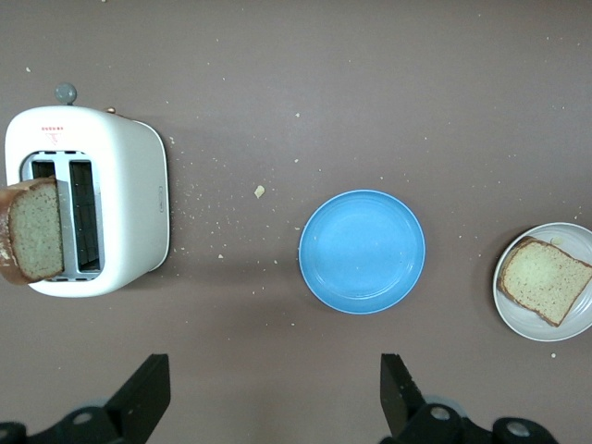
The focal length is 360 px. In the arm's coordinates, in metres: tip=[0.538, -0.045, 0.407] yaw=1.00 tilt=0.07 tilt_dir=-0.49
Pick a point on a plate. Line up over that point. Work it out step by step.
Plate: pixel (363, 244)
Spot straight below the gripper: (291, 224)
Error right in the picture ≈ 0.115 m
Error up in the picture ≈ -0.035 m
Picture right, in the arm's axes = (cos(yaw), sin(yaw)) = (cos(1.00), sin(1.00)) = (0.540, 0.841)
Picture up, in the arm's axes = (-sin(yaw), cos(yaw)) = (-0.841, 0.540)
Move = error right × picture right + error up × picture up = 0.115 × (0.540, 0.841) + (-0.035) × (-0.841, 0.540) = (0.092, 0.078) m
Target = tip + move = (0.538, -0.045) + (0.092, 0.078) = (0.630, 0.033) m
Length of the move = √(0.092² + 0.078²) = 0.121 m
Lined up already (within 0.02 m)? 0.121 ≥ 0.02, so no
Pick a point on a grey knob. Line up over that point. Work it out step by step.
Grey knob: pixel (67, 94)
Spot straight below the gripper: (291, 224)
Error right in the picture ≈ -0.249 m
Error up in the picture ≈ 0.175 m
Picture right, in the arm's axes = (cos(yaw), sin(yaw)) = (cos(1.00), sin(1.00)) = (0.540, 0.841)
Picture up, in the arm's axes = (-sin(yaw), cos(yaw)) = (-0.841, 0.540)
Move = error right × picture right + error up × picture up = -0.249 × (0.540, 0.841) + 0.175 × (-0.841, 0.540) = (-0.282, -0.115) m
Target = tip + move = (0.538, -0.045) + (-0.282, -0.115) = (0.256, -0.160) m
Length of the move = √((-0.282)² + (-0.115)²) = 0.305 m
Lined up already (within 0.02 m)? 0.305 ≥ 0.02, so no
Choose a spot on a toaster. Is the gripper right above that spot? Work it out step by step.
Toaster: pixel (105, 157)
Spot straight below the gripper: (291, 224)
Error right in the picture ≈ -0.203 m
Error up in the picture ≈ 0.104 m
Picture right, in the arm's axes = (cos(yaw), sin(yaw)) = (cos(1.00), sin(1.00)) = (0.540, 0.841)
Picture up, in the arm's axes = (-sin(yaw), cos(yaw)) = (-0.841, 0.540)
Move = error right × picture right + error up × picture up = -0.203 × (0.540, 0.841) + 0.104 × (-0.841, 0.540) = (-0.197, -0.115) m
Target = tip + move = (0.538, -0.045) + (-0.197, -0.115) = (0.341, -0.160) m
Length of the move = √((-0.197)² + (-0.115)²) = 0.228 m
Lined up (within 0.02 m)? 0.228 ≥ 0.02, so no
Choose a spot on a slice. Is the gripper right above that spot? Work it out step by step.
Slice: pixel (31, 258)
Spot straight below the gripper: (291, 224)
Error right in the picture ≈ -0.263 m
Error up in the picture ≈ 0.001 m
Picture right, in the arm's axes = (cos(yaw), sin(yaw)) = (cos(1.00), sin(1.00)) = (0.540, 0.841)
Picture up, in the arm's axes = (-sin(yaw), cos(yaw)) = (-0.841, 0.540)
Move = error right × picture right + error up × picture up = -0.263 × (0.540, 0.841) + 0.001 × (-0.841, 0.540) = (-0.143, -0.221) m
Target = tip + move = (0.538, -0.045) + (-0.143, -0.221) = (0.395, -0.266) m
Length of the move = √((-0.143)² + (-0.221)²) = 0.263 m
Lined up (within 0.02 m)? 0.263 ≥ 0.02, so no
